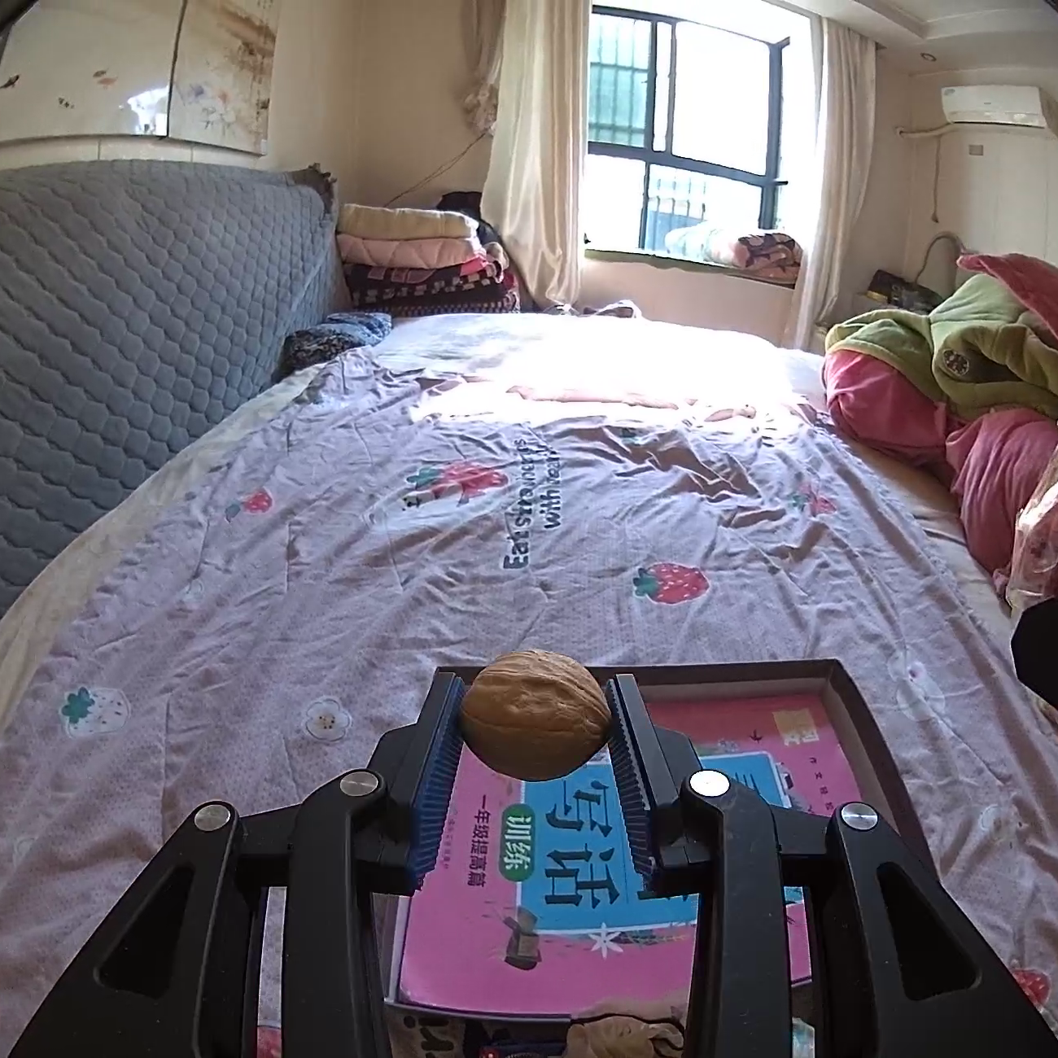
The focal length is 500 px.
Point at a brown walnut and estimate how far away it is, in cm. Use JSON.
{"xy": [536, 713], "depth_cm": 10.1}
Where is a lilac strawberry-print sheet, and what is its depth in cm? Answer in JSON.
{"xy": [548, 505], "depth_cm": 54.7}
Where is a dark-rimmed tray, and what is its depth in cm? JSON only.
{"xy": [864, 717], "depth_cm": 29.3}
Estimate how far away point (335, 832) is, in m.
0.067
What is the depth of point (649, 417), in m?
0.756
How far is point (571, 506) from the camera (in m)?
0.549
